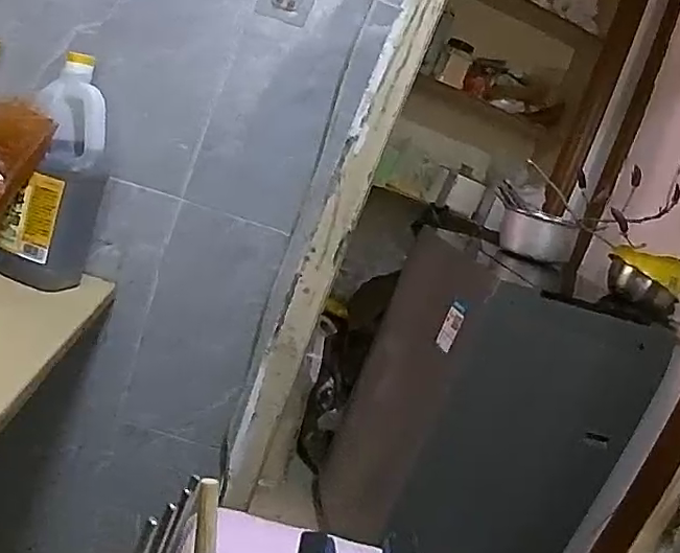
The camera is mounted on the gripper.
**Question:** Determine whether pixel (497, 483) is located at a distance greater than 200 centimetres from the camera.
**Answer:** No

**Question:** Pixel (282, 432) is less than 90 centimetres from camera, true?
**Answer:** No

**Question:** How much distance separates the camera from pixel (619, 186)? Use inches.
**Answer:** About 71.2 inches.

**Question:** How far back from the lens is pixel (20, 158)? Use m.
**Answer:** Pixel (20, 158) sits about 0.588 metres away.

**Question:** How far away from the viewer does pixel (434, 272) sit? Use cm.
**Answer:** Roughly 145.3 centimetres.

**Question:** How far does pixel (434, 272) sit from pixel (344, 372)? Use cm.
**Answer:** Roughly 51.0 centimetres in a straight line.

